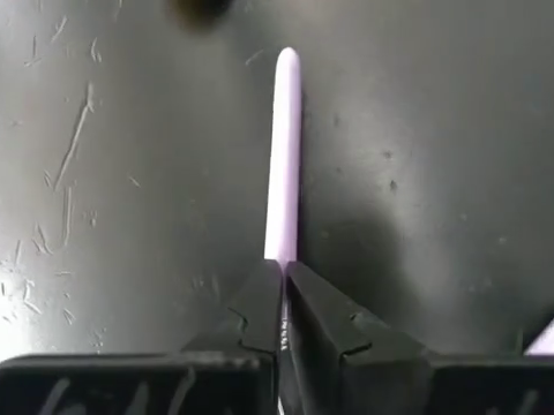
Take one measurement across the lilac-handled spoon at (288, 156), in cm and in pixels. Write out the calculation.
Physical span ≈ 1.0 cm
Endpoints: (270, 156), (300, 157)
Span in the image = sqrt((300 - 270)^2 + (157 - 156)^2) = 30 px
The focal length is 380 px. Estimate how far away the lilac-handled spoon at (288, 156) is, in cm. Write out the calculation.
Distance = focal length * physical span / span in the image = 380 * 1.0 / 30 = 12.7 cm
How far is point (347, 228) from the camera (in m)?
0.123
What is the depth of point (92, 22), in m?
0.153
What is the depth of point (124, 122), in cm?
14.6
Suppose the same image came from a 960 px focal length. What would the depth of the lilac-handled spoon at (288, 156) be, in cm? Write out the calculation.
Distance = focal length * physical span / span in the image = 960 * 1.0 / 30 = 32.0 cm
